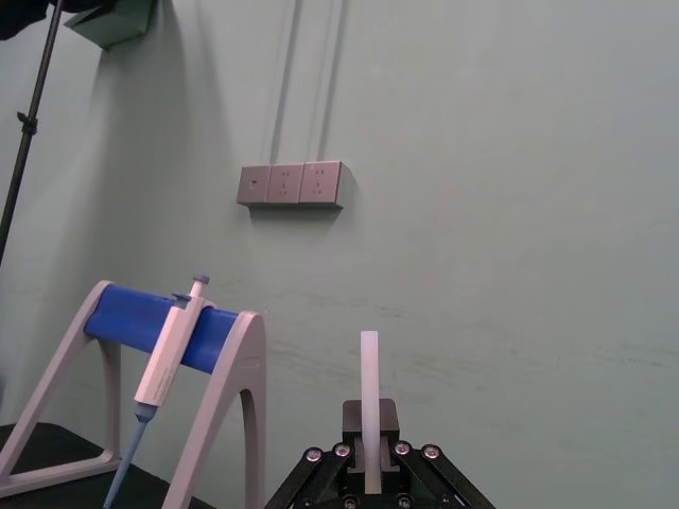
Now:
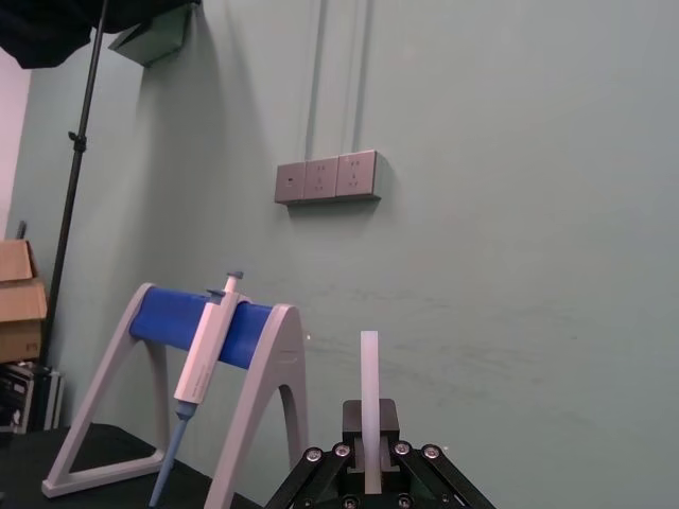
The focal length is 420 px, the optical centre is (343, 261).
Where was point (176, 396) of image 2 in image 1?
[136, 398]
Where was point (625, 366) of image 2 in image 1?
[555, 378]
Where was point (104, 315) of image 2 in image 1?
[44, 306]
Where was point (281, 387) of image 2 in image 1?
[242, 392]
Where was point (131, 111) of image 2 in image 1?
[85, 94]
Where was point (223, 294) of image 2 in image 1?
[189, 298]
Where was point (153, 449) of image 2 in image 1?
[100, 449]
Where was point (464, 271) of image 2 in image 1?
[417, 284]
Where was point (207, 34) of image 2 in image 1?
[174, 24]
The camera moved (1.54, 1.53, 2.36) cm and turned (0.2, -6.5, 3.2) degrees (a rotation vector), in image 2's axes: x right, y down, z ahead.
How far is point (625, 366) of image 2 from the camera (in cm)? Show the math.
Match in image 1: (555, 378)
Lens distortion: small
Corrected for the turn = (555, 378) rotated by (-0.2, 6.5, -3.2) degrees = (626, 373)
Shift in y = 373 - 366 = 7 px, too small to triangulate
Depth: about 56.2 cm
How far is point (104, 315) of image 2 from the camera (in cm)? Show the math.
Match in image 1: (44, 306)
Lens distortion: small
Corrected for the turn = (44, 306) rotated by (-0.2, 6.5, -3.2) degrees = (113, 319)
Shift in x = 113 - 104 = 9 px, too small to triangulate
Depth: about 144.7 cm
